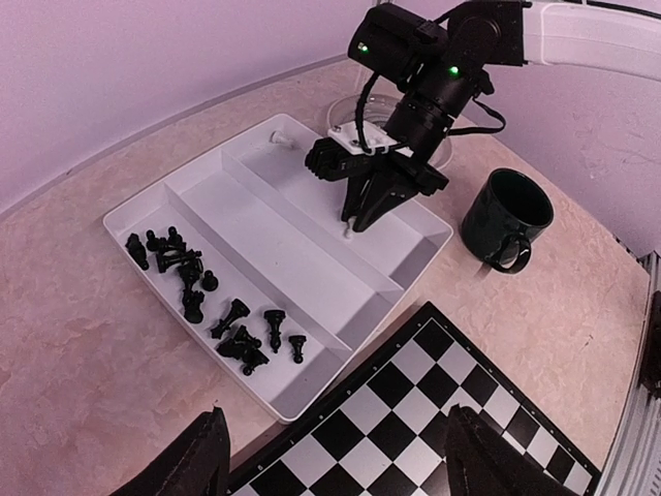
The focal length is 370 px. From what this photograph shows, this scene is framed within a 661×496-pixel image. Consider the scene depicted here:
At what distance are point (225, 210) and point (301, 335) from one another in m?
0.162

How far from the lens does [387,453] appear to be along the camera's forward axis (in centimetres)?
25.9

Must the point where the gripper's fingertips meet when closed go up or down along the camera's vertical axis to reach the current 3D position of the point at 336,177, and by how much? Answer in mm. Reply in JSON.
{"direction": "up", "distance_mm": 109}

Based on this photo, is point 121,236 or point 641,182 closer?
point 121,236

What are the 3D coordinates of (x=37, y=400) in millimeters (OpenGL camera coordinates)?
(-264, -137, -234)

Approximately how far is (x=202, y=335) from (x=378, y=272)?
177 millimetres

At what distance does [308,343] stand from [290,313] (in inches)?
1.27

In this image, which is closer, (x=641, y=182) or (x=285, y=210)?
(x=285, y=210)

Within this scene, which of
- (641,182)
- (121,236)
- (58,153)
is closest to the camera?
(121,236)

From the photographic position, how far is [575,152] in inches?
21.92

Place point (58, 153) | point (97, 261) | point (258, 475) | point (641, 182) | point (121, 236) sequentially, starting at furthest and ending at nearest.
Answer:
1. point (641, 182)
2. point (58, 153)
3. point (121, 236)
4. point (97, 261)
5. point (258, 475)

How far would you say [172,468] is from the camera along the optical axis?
6.2 cm

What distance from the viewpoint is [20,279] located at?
0.957 feet

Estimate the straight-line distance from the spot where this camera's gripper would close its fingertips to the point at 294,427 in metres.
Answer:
0.192

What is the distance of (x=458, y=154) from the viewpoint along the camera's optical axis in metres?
0.530

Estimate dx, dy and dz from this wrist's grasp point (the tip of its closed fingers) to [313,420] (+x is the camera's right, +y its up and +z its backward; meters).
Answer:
(-0.015, -0.085, -0.173)

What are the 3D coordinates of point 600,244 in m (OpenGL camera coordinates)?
(0.440, 0.007, -0.485)

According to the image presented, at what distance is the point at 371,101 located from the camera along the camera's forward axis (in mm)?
540

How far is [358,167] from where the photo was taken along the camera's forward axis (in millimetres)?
305

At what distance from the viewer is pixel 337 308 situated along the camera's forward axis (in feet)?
1.129

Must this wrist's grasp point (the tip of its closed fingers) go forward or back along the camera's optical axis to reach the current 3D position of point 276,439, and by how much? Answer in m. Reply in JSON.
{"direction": "forward", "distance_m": 0.160}

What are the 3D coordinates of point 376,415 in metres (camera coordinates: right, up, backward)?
(0.037, -0.137, -0.276)

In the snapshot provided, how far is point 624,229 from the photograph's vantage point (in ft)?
1.808

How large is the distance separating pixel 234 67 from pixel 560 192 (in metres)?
0.581

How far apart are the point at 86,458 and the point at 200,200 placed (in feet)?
0.951

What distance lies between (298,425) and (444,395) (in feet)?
0.425

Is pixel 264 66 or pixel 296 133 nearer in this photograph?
pixel 296 133
